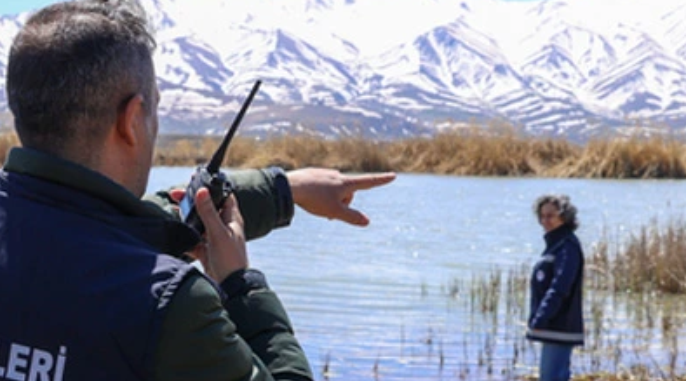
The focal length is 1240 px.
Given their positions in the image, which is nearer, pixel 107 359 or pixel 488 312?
pixel 107 359

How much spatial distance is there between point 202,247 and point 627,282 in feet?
66.2

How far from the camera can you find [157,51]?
7.49 ft

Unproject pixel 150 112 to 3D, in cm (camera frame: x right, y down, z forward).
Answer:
(-35, -14, 226)

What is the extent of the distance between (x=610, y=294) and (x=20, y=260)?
19802 mm

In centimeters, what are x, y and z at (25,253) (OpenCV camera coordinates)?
(-53, 11, 208)

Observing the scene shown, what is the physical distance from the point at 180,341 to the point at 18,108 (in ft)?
1.81

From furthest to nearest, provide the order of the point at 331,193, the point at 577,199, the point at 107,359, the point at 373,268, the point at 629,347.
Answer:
1. the point at 577,199
2. the point at 373,268
3. the point at 629,347
4. the point at 331,193
5. the point at 107,359

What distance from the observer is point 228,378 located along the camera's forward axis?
2004 millimetres

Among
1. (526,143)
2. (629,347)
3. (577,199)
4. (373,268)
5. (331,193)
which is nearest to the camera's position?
(331,193)

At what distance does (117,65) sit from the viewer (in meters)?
2.17

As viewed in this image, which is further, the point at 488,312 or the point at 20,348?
the point at 488,312

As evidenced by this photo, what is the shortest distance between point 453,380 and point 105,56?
41.4ft

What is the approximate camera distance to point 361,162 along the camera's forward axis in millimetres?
53541

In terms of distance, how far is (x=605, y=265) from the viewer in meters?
22.2

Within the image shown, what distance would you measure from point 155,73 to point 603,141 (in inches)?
1787

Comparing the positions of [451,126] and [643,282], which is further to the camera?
[451,126]

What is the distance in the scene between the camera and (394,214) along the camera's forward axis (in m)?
39.2

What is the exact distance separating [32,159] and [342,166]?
50162 millimetres

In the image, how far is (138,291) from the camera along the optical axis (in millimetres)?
1993

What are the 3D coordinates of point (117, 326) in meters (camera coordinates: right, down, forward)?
(-0.36, 0.22, 1.98)

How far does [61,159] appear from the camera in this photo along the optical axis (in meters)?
2.15

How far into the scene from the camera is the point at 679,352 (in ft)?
52.3
